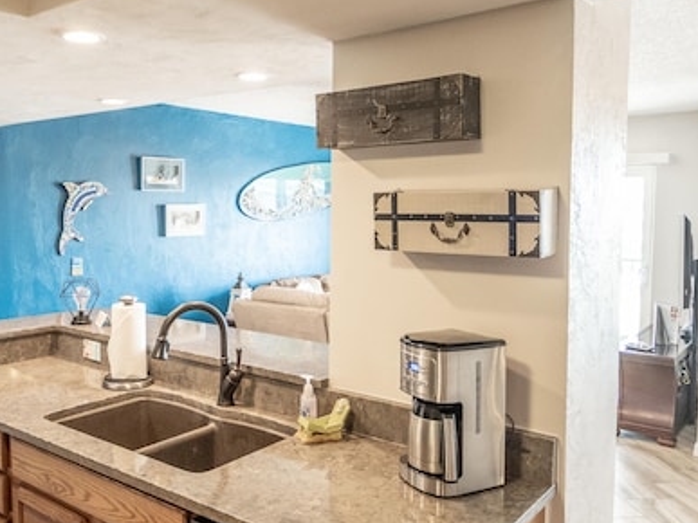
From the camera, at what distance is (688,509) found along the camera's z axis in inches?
142

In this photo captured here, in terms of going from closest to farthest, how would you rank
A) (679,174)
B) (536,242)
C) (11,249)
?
(536,242) → (11,249) → (679,174)

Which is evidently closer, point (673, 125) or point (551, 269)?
point (551, 269)

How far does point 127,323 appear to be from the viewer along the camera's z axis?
8.46 ft

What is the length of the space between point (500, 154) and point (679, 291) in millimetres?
4680

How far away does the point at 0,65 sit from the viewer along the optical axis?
2336 millimetres

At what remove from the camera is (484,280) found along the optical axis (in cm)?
178

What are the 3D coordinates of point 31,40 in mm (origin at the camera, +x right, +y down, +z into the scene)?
(-995, -691, 1984)

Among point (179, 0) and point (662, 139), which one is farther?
point (662, 139)

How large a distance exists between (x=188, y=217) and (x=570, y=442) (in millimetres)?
4391

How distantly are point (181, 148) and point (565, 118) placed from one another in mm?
4396

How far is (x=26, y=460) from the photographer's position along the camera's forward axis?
6.87 feet

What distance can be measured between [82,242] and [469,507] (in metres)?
3.98

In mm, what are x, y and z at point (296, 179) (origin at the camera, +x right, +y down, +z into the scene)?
(-552, -854, 6783)

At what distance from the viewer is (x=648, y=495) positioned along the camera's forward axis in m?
3.80

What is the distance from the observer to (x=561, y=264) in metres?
1.66

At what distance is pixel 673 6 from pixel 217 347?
2.29m

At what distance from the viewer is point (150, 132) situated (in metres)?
5.23

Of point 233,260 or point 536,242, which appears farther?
point 233,260

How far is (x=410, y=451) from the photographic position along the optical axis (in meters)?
1.68

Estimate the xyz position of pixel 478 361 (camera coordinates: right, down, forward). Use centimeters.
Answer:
(31, 24, 162)

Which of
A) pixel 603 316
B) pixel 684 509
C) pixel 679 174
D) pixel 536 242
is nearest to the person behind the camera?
pixel 536 242

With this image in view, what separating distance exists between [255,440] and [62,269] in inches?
122
